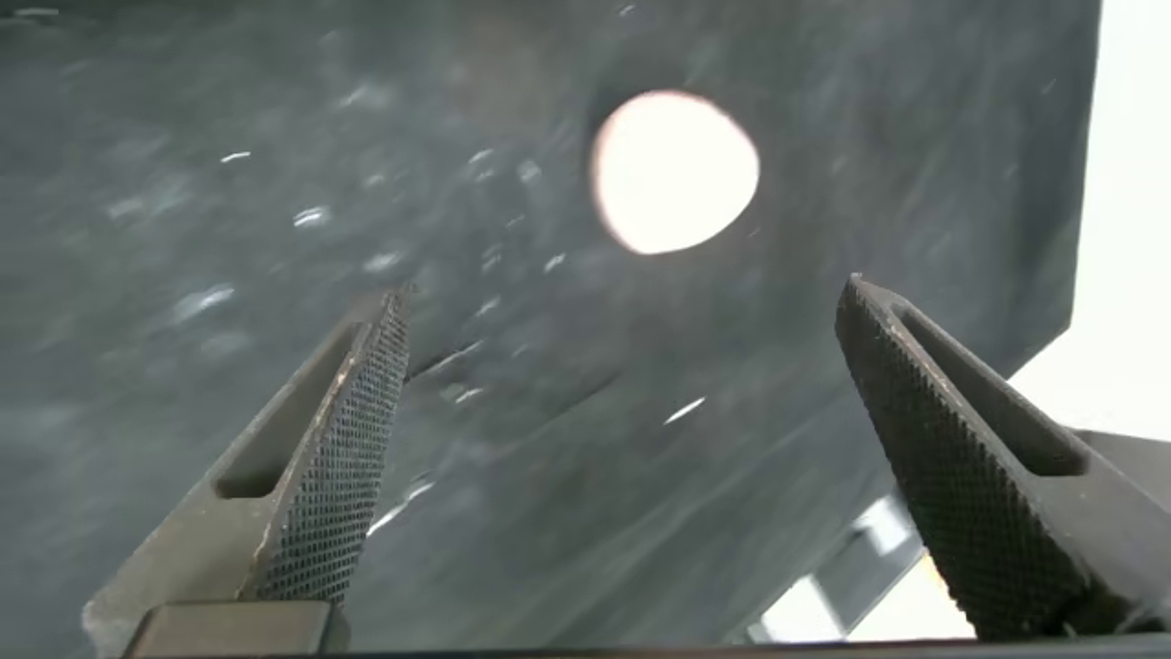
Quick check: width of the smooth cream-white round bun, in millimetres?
~71 millimetres
